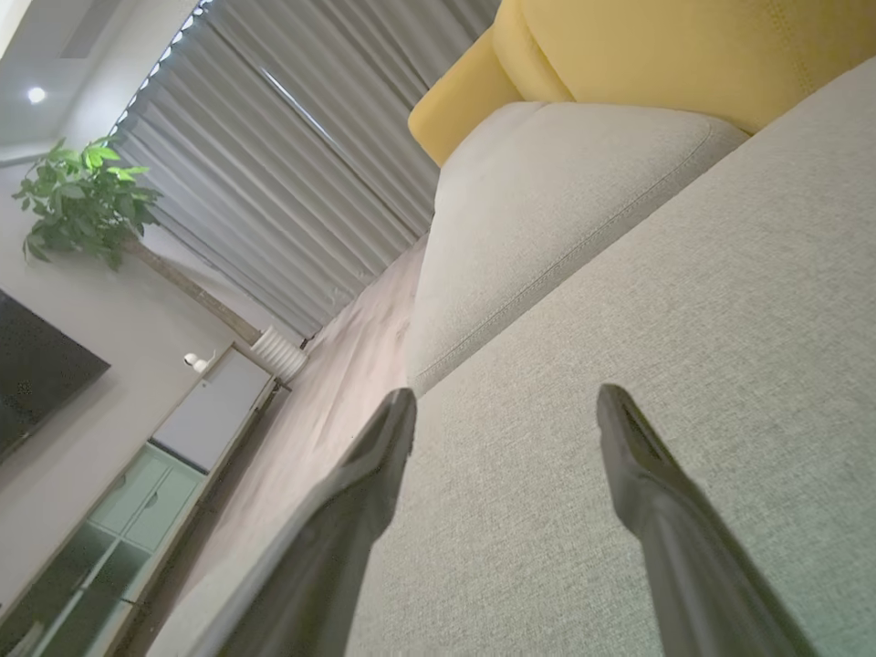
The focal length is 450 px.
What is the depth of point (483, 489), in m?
0.265
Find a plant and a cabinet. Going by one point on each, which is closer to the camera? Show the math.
Plant: pixel (84, 196), depth ≈ 251.8 cm
Cabinet: pixel (152, 484), depth ≈ 200.0 cm
Compare the depths: 200.0 < 251.8
Answer: cabinet
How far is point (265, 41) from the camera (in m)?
2.980
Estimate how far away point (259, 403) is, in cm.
277.5
